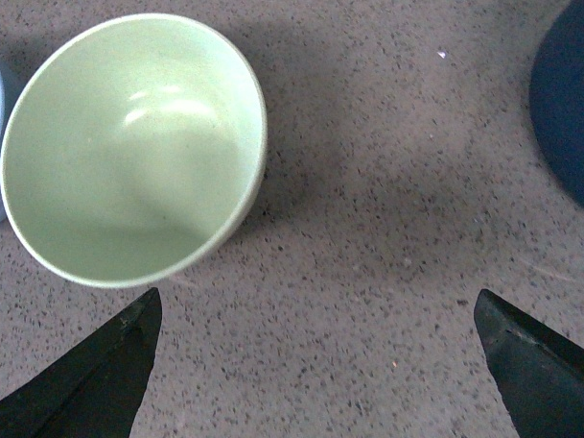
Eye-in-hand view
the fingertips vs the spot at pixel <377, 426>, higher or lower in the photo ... Higher
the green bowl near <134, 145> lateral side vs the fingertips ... Left
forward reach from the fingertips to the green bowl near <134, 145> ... 150 mm
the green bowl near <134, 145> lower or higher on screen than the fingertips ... Higher
